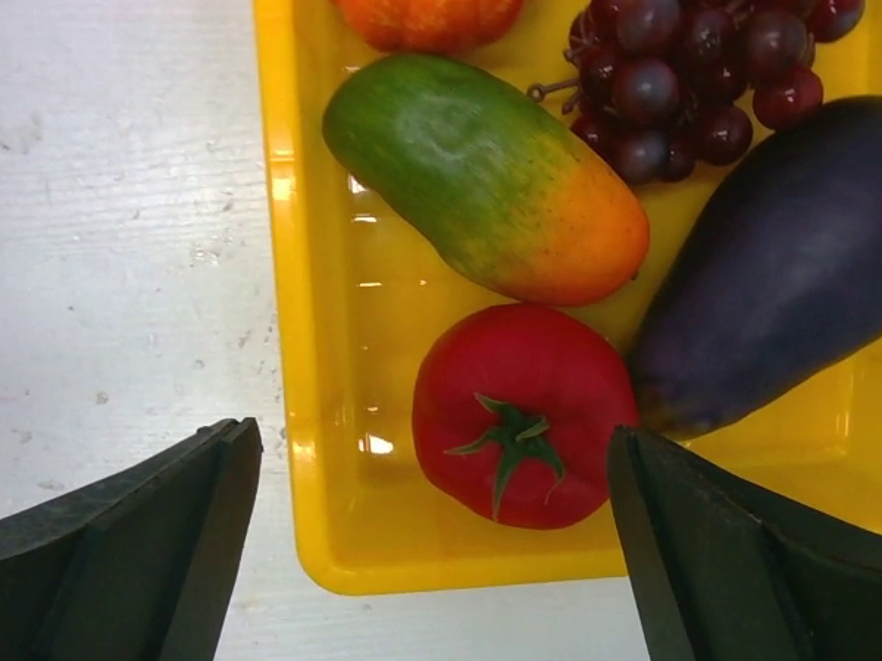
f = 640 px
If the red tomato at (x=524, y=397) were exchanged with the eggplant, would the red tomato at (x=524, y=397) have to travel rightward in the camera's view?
Yes
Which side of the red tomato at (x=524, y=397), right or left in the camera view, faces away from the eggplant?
Left
